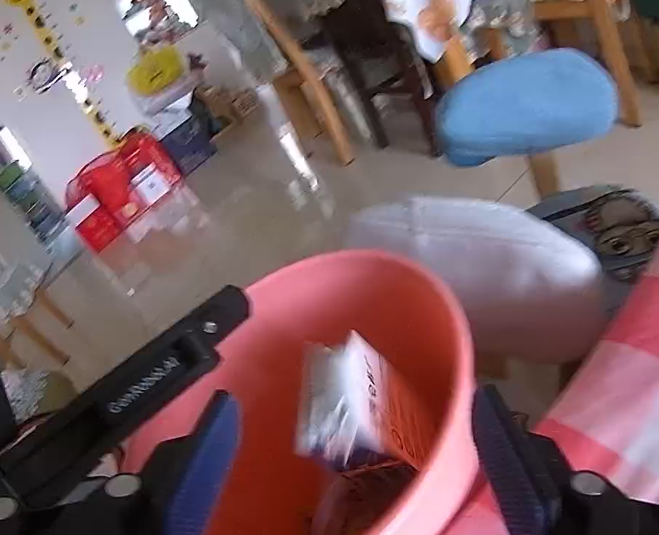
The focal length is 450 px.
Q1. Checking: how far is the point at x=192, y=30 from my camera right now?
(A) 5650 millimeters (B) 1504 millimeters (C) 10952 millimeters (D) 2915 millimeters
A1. D

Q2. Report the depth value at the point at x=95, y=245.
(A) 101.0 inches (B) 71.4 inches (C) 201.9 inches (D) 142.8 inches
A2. A

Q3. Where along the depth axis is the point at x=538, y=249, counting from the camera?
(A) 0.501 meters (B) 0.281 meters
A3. B

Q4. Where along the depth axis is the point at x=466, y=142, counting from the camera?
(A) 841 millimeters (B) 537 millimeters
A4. B

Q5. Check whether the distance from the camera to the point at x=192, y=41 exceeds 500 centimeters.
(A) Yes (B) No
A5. B

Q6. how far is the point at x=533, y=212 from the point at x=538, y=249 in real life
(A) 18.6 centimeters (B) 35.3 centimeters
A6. B

